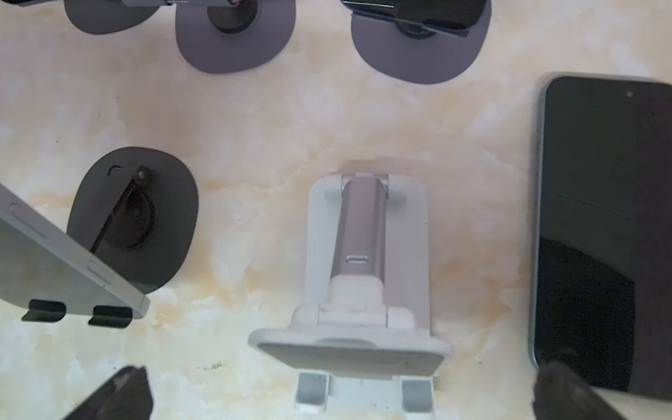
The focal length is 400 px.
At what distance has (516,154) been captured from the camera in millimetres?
222

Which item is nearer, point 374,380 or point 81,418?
point 81,418

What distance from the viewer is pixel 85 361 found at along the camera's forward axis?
9.52 inches

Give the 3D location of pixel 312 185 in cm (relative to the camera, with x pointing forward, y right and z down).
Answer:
(23.6, -1.3, -1.4)

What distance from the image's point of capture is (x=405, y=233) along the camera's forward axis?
22.1 centimetres

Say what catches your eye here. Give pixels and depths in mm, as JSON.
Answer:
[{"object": "phone", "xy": [614, 233], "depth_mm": 203}, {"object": "dark round-footed stand", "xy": [135, 222], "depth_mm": 241}, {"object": "white stand", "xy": [358, 271], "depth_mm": 160}]

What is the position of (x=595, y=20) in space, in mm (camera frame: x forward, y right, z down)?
(224, 152, -105)

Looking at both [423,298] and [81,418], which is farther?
[423,298]

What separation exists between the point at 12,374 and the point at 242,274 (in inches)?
5.71

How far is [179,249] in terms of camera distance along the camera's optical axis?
241mm

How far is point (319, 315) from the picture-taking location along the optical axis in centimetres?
14.7

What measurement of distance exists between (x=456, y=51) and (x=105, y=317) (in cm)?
23.2

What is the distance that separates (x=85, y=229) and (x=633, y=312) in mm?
276

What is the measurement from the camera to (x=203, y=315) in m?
0.236

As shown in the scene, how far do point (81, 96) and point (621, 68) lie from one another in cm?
33.4

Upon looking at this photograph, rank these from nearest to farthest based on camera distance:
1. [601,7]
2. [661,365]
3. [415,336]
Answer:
[415,336] → [661,365] → [601,7]

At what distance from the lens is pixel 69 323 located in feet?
0.808

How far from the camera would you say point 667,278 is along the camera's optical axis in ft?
0.649
